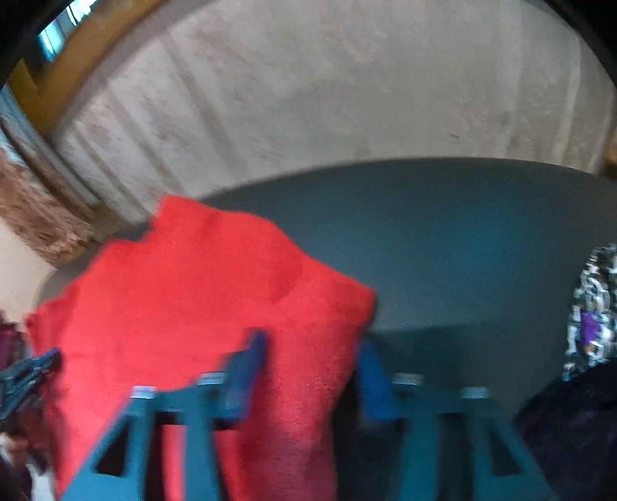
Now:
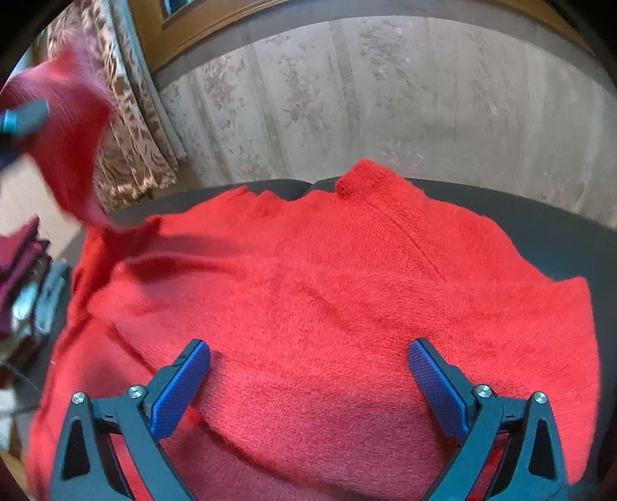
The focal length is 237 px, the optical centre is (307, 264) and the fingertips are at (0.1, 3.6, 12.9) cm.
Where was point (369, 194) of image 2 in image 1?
[171, 235]
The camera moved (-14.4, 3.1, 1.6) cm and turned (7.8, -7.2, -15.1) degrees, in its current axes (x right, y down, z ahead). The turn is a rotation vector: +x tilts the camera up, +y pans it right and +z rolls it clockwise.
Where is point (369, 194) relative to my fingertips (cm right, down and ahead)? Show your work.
In image 1: (171, 235)
Lens distortion: too large to triangulate
Depth by eye ≈ 19.6 cm
Right of the camera ≈ 5.4 cm
Down from the camera ≈ -6.2 cm
Offset = (right, down, depth) - fingertips = (5.4, -6.2, 19.6) - (0.1, 3.6, 12.9) = (5.3, -9.8, 6.7) cm
Would the fingertips close on that exact spot? no
